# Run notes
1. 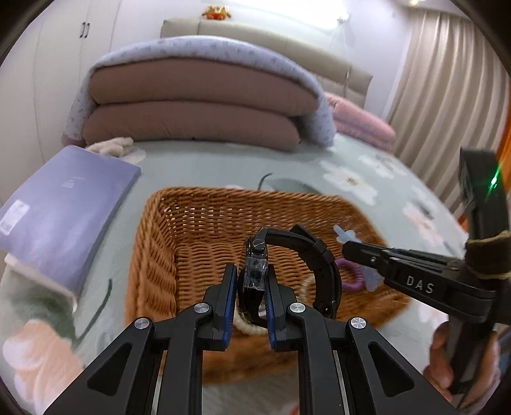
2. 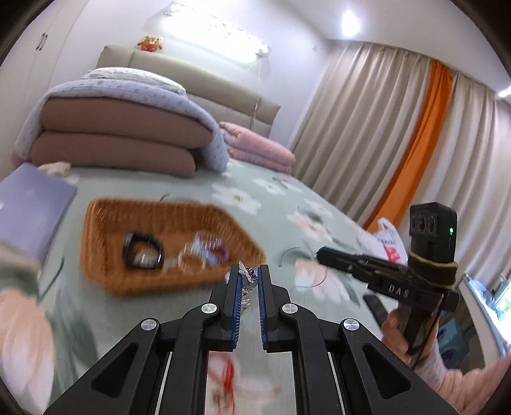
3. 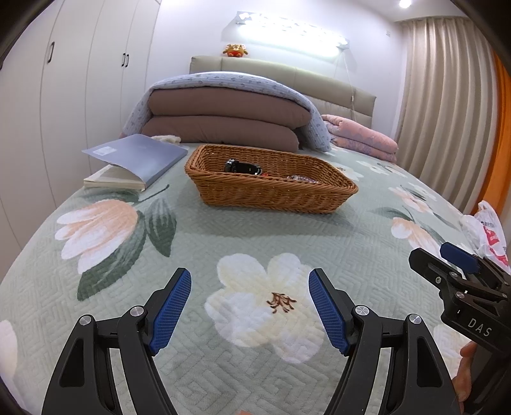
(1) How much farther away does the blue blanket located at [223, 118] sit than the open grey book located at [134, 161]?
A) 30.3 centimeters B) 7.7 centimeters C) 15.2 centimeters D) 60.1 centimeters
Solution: A
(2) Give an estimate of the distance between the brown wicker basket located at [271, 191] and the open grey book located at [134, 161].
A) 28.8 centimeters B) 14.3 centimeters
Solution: A
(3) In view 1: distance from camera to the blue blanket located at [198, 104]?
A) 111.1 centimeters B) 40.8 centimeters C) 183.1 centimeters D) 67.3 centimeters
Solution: B
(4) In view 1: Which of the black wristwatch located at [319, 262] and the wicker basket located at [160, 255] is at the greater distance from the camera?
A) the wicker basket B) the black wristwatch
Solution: A
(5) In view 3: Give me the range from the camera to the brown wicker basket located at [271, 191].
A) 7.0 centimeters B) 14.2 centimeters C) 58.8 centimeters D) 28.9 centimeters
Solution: D
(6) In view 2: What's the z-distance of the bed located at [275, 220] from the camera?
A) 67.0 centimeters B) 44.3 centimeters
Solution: A
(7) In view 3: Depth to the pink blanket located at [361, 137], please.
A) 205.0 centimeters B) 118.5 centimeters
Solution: B
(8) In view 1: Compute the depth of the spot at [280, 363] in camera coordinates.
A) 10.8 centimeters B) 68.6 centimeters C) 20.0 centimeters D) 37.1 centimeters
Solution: A
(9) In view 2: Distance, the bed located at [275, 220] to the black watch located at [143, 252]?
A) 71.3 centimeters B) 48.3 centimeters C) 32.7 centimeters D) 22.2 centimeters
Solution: B
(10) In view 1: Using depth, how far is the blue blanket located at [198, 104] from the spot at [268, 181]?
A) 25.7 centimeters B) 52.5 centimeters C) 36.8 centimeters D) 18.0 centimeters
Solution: A
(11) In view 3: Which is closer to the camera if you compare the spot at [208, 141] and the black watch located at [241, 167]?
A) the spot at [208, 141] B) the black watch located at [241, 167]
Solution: B
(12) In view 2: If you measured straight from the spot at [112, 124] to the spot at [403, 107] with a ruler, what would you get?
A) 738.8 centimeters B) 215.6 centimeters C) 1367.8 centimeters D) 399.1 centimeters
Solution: B
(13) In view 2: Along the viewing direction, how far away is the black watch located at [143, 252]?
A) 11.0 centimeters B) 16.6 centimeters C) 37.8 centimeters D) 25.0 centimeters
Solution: D
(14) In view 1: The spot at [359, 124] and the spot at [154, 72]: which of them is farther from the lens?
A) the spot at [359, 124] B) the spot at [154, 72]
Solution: A
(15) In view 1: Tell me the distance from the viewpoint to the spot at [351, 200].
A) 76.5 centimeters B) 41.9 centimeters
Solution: B
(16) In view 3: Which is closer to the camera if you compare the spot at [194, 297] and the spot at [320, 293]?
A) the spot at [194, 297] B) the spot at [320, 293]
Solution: B
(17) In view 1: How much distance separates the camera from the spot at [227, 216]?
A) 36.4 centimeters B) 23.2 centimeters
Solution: B
